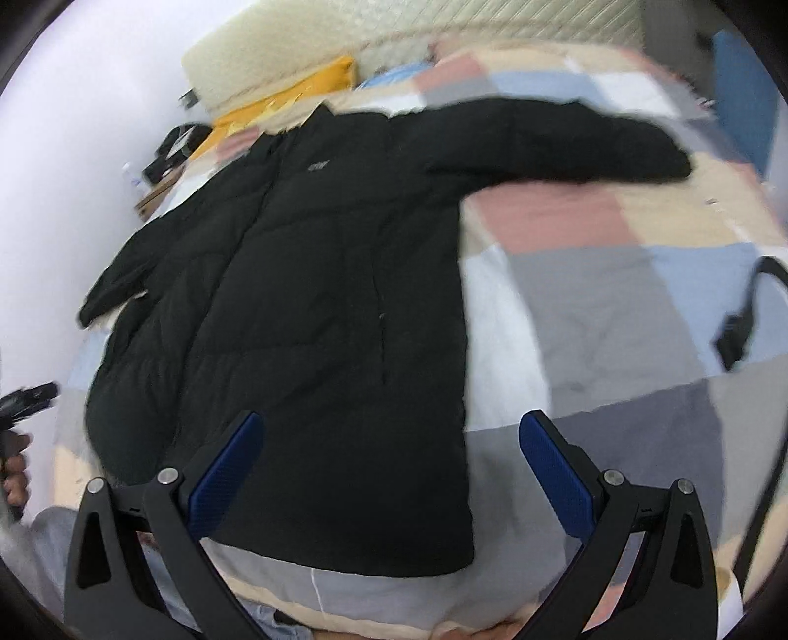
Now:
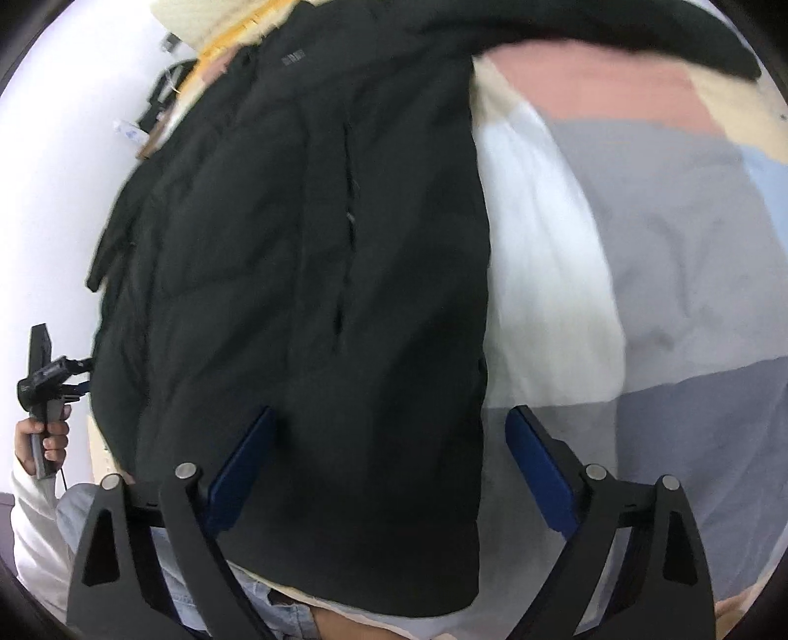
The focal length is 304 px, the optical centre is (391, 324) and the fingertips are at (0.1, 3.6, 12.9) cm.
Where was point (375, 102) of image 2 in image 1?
[396, 233]
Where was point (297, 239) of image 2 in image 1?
[345, 324]
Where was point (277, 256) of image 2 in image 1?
[331, 334]
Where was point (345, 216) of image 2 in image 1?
[378, 315]
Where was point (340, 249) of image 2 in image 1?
[377, 338]
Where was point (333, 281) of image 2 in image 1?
[375, 357]
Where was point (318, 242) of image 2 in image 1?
[361, 331]
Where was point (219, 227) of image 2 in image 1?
[277, 307]
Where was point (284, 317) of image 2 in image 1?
[343, 375]
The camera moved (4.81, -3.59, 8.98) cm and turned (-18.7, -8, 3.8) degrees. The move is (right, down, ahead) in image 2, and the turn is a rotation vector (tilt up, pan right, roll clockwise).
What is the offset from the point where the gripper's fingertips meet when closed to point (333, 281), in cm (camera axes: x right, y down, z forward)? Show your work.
In image 1: (375, 357)
Lens distortion: small
Without the rotation = (375, 357) rotated by (18.7, 8, -3.8) degrees = (417, 256)
Parallax in x = 417 - 333 = 84 px
Pixels from centre = 417 - 391 = 26 px
Depth = (focal length * move right - pixels from centre * move ahead) / parallax = (304 * 4.81 - 26 * 8.98) / 84 = (1462.24 - 233.48) / 84 = 1228.76 / 84 = 14.6 cm
Right of the camera = (x - centre x) * depth / focal length = (333 - 391) * 14.6 / 304 = -2.8 cm
Down from the camera = (y - centre y) * depth / focal length = (281 - 324) * 14.6 / 304 = -2.1 cm
Offset = (right, down, depth) - fingertips = (-2.8, -2.1, 14.6) - (0.1, 3.6, 12.9) = (-2.9, -5.7, 1.7) cm
Between the fingers? no
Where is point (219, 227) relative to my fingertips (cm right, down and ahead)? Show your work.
In image 1: (277, 307)
Lens distortion: too large to triangulate
Depth by eye: about 16.6 cm
Right of the camera: about -11.0 cm
Down from the camera: about -6.3 cm
Offset = (right, down, depth) - fingertips = (-11.0, -6.3, 16.6) - (0.1, 3.6, 12.9) = (-11.1, -9.9, 3.7) cm
Between the fingers? no
